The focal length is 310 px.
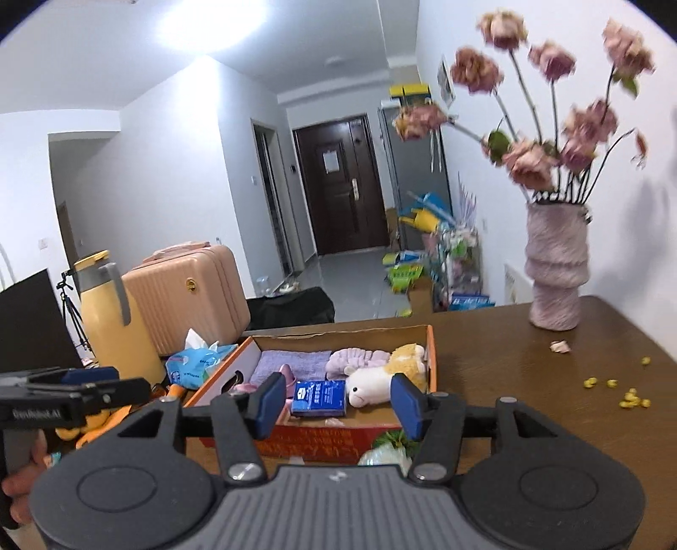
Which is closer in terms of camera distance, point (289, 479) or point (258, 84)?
point (289, 479)

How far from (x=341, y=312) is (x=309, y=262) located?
2.12 metres

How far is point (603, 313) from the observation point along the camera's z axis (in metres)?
0.50

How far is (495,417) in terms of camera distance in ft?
0.26

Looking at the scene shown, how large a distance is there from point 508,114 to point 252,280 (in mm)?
2593

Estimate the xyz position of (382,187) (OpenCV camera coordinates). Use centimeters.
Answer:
(64.2, -176.0, 445.2)

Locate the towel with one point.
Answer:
(291,364)

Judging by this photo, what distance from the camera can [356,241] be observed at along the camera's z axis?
4.83m

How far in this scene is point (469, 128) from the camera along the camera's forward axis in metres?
1.54

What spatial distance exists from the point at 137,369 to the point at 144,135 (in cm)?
320.9

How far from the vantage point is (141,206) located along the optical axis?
2.80 m

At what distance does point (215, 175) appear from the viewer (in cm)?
258.2

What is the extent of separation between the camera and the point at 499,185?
1.30m

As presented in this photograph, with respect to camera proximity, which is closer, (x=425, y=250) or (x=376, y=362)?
(x=376, y=362)

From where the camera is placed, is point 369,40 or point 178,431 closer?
point 178,431

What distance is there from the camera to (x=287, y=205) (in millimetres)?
4080

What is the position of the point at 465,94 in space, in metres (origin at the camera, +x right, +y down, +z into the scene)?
(0.723, -1.218, 1.408)

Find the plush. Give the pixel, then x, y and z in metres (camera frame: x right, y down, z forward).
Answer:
[381, 376], at (0.057, 0.096, 0.419)

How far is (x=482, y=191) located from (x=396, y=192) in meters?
1.33

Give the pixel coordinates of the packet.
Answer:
(319,395)
